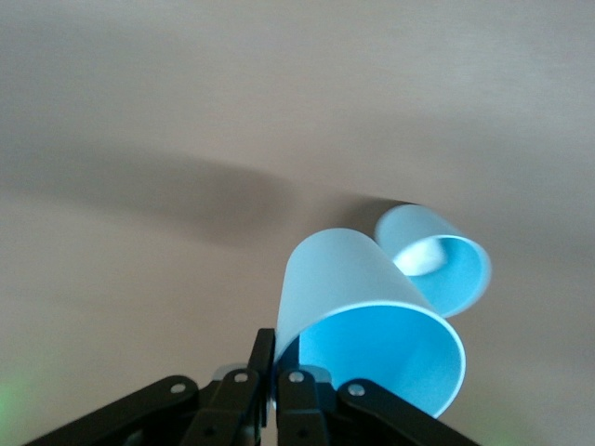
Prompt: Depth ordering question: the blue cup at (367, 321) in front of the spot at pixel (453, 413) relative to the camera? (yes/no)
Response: Yes

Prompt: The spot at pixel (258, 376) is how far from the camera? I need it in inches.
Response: About 4.7 in

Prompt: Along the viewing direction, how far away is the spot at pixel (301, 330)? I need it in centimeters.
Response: About 12.6 cm

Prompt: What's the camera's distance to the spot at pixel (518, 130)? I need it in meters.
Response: About 0.303 m

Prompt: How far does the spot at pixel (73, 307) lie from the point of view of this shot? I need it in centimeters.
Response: About 37.4 cm

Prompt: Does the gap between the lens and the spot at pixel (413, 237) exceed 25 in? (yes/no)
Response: No

